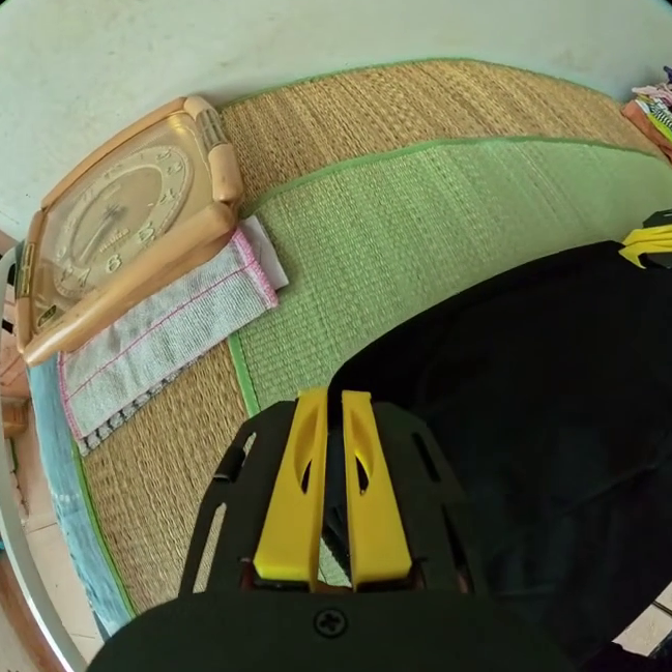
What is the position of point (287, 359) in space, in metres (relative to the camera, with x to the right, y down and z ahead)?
(-0.065, 0.030, 0.383)

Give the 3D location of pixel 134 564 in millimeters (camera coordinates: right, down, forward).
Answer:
(-338, 350, 299)

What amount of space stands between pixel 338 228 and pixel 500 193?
297mm

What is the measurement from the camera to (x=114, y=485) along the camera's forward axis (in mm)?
343

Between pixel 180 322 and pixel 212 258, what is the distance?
111 millimetres

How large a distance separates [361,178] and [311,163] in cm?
9.8

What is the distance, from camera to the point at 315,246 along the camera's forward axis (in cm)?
42.7

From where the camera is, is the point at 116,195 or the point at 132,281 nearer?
the point at 132,281

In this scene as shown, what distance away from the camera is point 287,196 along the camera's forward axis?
45.6cm

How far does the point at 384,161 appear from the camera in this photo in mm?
471

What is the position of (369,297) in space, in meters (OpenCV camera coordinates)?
(0.045, -0.053, 0.400)

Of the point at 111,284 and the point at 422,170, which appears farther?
the point at 422,170

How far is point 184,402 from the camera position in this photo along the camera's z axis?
0.378 metres

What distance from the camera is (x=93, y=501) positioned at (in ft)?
1.090

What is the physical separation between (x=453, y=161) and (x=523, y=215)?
155 millimetres

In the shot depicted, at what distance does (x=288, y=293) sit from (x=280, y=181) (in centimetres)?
21.9

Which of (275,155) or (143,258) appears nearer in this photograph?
(143,258)

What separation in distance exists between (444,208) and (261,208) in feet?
0.951

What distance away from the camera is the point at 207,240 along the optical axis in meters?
0.361

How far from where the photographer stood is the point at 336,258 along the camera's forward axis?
0.421m

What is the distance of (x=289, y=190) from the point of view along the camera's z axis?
461 mm
